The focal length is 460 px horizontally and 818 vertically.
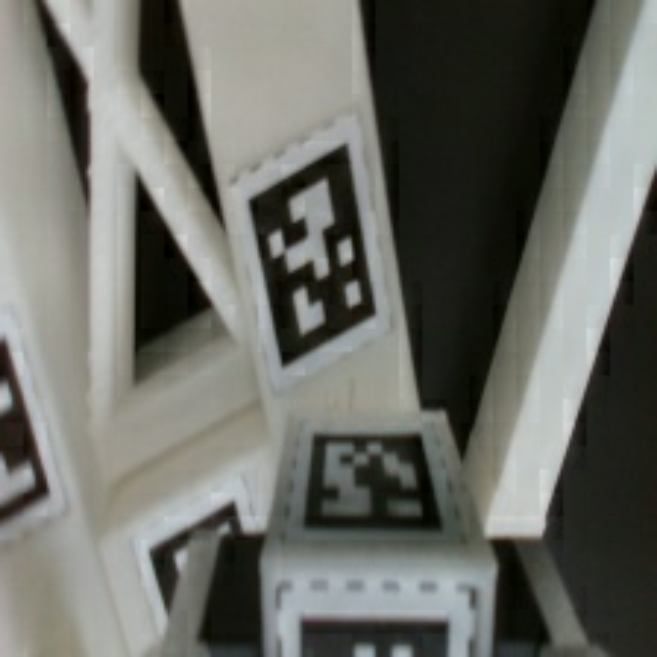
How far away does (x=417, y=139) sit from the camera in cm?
18.2

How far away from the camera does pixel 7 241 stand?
3.55 inches

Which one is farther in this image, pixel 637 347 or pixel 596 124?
pixel 637 347

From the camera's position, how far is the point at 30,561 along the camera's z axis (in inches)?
3.76

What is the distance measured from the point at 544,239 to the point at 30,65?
0.166m

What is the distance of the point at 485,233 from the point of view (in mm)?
189

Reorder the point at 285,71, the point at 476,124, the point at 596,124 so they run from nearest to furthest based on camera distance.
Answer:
the point at 285,71 → the point at 596,124 → the point at 476,124

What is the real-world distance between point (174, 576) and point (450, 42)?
5.62 inches

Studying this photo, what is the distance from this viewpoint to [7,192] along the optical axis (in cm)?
9.1

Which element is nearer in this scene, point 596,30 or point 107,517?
point 107,517

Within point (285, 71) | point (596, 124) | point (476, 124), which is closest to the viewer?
point (285, 71)

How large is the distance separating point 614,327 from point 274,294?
169 millimetres

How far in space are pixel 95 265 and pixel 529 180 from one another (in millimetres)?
158

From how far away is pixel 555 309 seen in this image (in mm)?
165

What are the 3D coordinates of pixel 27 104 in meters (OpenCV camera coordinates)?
(-0.064, -0.026, 0.097)

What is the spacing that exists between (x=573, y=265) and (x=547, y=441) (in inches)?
1.49

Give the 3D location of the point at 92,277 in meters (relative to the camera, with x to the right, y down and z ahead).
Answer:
(-0.051, -0.005, 0.098)

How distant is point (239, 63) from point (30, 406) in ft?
0.184

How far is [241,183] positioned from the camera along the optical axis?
0.283ft

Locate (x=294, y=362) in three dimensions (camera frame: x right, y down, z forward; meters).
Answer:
(-0.008, 0.004, 0.092)

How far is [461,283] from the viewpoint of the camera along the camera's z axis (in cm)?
19.2

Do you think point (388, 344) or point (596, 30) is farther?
point (596, 30)

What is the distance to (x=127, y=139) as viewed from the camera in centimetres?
9.3
